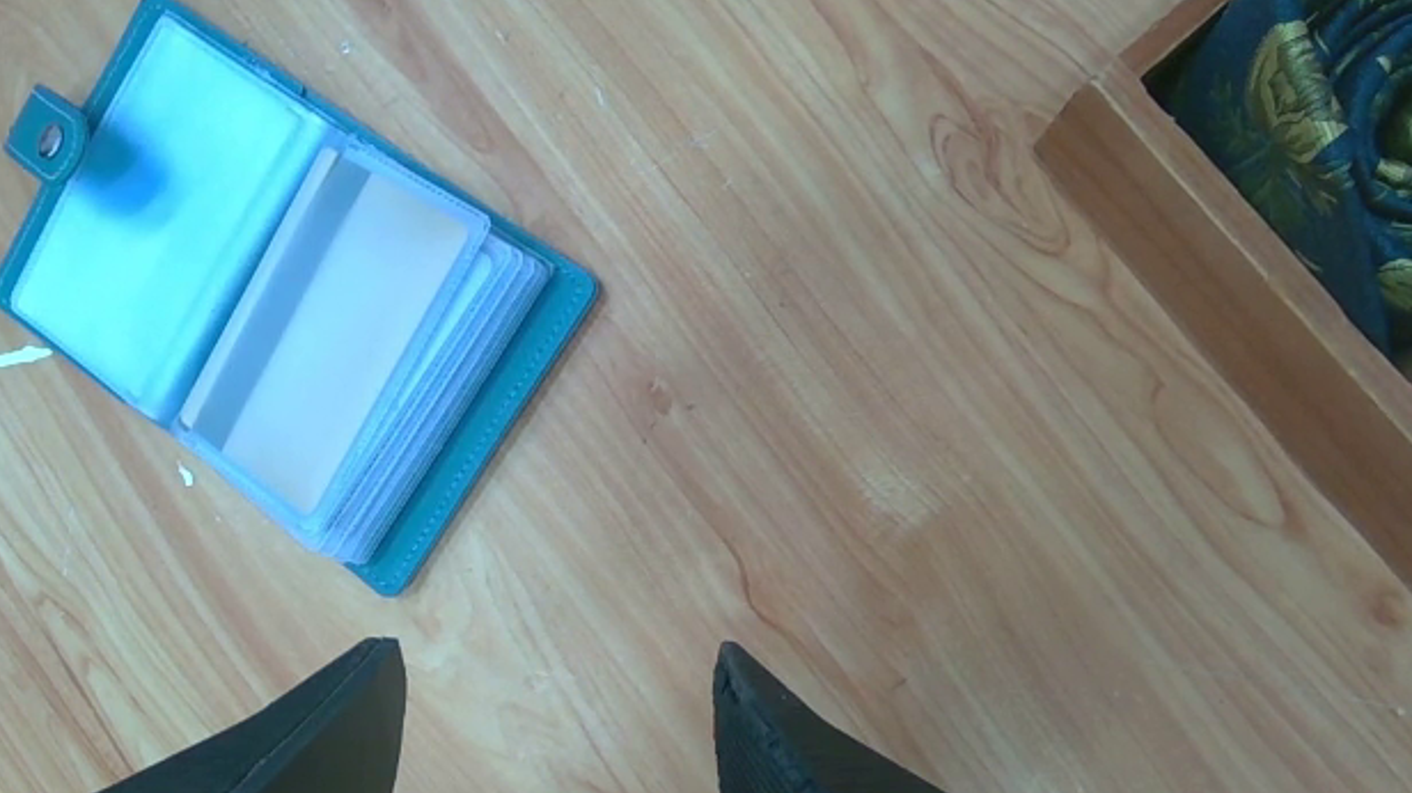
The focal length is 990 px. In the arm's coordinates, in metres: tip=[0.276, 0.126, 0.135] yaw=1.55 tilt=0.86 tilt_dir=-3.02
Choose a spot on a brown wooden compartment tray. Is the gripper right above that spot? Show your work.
Brown wooden compartment tray: pixel (1275, 310)
Going straight down, the gripper lands at: (635, 597)
Gap right in the picture ≈ 0.135 m
Gap up in the picture ≈ 0.065 m
Picture right, in the arm's axes = (cos(yaw), sin(yaw)) = (cos(1.55), sin(1.55)) = (0.021, 1.000)
Picture up, in the arm's axes = (-sin(yaw), cos(yaw)) = (-1.000, 0.021)
Move = gap right * picture right + gap up * picture up = 0.135 * (0.021, 1.000) + 0.065 * (-1.000, 0.021) = (-0.062, 0.136) m
Target = tip + move = (0.276, 0.126) + (-0.062, 0.136) = (0.214, 0.262) m
Distance to move = sqrt((-0.062)^2 + 0.136^2) = 0.149 m
Lined up (within 0.02 m)? 0.149 >= 0.02, so no
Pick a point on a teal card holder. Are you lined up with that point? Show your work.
Teal card holder: pixel (289, 310)
Going straight down, the gripper lands at: (635, 597)
Gap right in the picture ≈ -0.092 m
Gap up in the picture ≈ 0.077 m
Picture right, in the arm's axes = (cos(yaw), sin(yaw)) = (cos(1.55), sin(1.55)) = (0.021, 1.000)
Picture up, in the arm's axes = (-sin(yaw), cos(yaw)) = (-1.000, 0.021)
Move = gap right * picture right + gap up * picture up = -0.092 * (0.021, 1.000) + 0.077 * (-1.000, 0.021) = (-0.079, -0.090) m
Target = tip + move = (0.276, 0.126) + (-0.079, -0.090) = (0.197, 0.036) m
Distance to move = sqrt((-0.079)^2 + (-0.090)^2) = 0.120 m
Lined up (within 0.02 m)? 0.120 >= 0.02, so no
